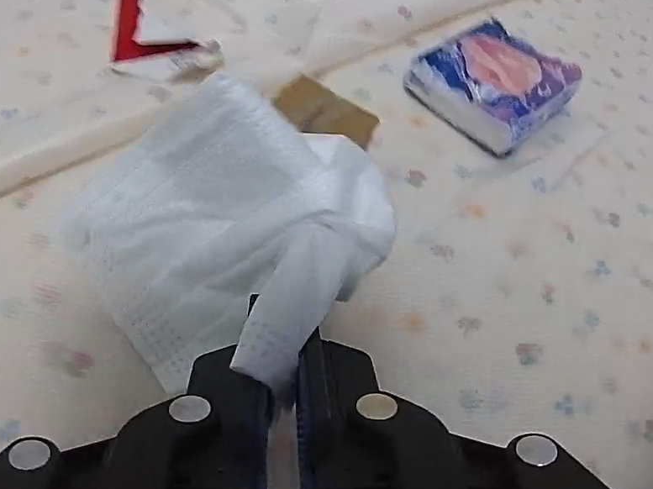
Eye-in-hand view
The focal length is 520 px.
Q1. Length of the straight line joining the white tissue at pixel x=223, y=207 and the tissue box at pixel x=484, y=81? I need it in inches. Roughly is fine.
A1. Straight line: 5 inches.

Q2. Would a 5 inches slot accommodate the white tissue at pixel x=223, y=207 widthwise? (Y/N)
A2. Y

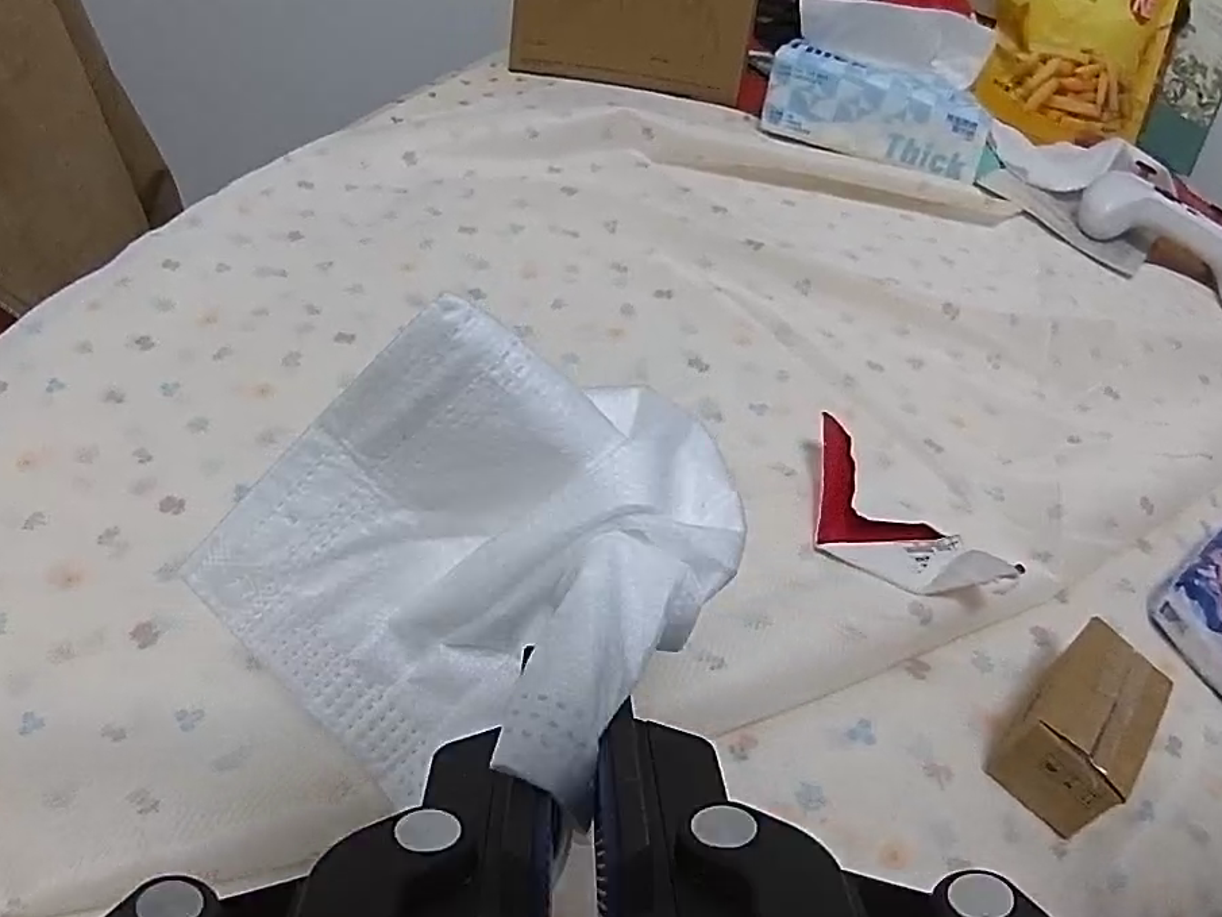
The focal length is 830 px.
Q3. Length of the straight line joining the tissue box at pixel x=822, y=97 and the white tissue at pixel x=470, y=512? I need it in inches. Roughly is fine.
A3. Straight line: 17 inches.

